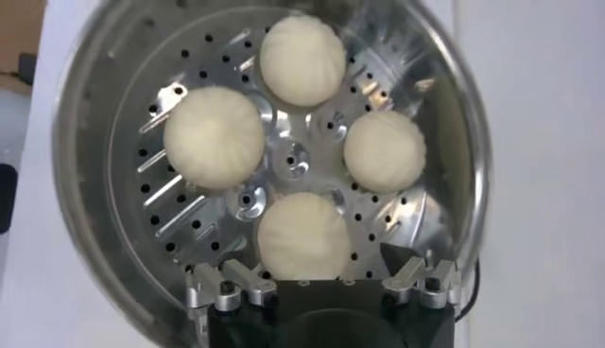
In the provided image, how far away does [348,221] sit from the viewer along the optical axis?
278mm

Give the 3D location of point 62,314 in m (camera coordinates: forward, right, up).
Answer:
(0.337, -0.263, -0.148)

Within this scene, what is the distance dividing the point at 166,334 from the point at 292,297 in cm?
7.1

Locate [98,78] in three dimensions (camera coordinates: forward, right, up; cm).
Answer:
(18.8, -12.5, 6.0)

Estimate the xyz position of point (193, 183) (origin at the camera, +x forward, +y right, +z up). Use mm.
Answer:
(227, -82, -5)

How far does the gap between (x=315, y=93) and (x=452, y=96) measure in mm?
112

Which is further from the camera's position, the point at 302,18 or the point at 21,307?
the point at 21,307

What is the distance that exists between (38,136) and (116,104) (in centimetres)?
21.3

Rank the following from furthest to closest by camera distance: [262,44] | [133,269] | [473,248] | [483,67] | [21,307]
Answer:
[483,67] > [21,307] > [262,44] > [473,248] > [133,269]

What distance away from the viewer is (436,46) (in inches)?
10.04

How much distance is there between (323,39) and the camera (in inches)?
9.65

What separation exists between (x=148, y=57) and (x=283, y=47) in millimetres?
104

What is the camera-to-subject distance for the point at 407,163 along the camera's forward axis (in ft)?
0.832

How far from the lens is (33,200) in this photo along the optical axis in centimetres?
34.6

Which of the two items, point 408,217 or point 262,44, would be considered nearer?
point 262,44

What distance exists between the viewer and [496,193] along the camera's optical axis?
498 millimetres

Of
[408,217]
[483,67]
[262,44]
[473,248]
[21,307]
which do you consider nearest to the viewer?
[473,248]

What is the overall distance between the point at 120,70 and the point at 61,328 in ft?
0.968

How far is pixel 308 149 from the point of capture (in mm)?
276

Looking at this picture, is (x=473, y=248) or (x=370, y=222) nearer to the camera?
(x=473, y=248)

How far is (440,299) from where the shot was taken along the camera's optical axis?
0.151 metres

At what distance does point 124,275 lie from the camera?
0.178m

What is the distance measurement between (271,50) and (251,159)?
3.51 inches
